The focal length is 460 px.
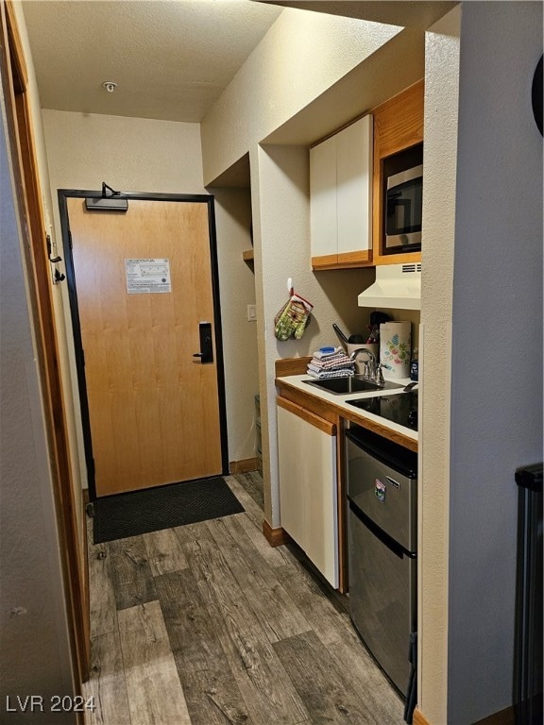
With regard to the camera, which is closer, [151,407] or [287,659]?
[287,659]

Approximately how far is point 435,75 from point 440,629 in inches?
60.6

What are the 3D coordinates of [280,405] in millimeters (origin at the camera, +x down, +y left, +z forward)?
(227, -47, 2441)

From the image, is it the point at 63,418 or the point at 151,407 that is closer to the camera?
the point at 63,418

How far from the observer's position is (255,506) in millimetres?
3074

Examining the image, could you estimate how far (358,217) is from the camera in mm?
2061

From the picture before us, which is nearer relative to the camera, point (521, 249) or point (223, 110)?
point (521, 249)

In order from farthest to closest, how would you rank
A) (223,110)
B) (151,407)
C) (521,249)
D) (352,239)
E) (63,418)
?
(151,407), (223,110), (352,239), (63,418), (521,249)

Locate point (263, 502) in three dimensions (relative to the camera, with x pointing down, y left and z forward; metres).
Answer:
(0.95, 0.06, 3.13)

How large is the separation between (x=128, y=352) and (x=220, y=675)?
2111 mm

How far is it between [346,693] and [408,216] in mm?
1767

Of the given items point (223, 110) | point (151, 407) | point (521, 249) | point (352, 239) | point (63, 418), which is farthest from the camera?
point (151, 407)

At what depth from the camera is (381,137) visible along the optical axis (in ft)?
6.18

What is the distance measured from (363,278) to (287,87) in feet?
3.52

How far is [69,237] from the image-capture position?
3.01 metres

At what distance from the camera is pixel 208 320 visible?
342 centimetres

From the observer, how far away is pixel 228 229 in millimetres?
3416

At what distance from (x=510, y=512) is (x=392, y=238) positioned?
3.66ft

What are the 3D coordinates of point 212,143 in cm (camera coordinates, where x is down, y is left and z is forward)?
(-142, 39, 301)

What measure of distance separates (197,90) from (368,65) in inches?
57.7

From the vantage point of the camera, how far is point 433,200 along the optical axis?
4.09ft

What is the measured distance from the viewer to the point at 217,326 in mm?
3443

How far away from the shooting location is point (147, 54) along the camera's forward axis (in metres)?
2.21
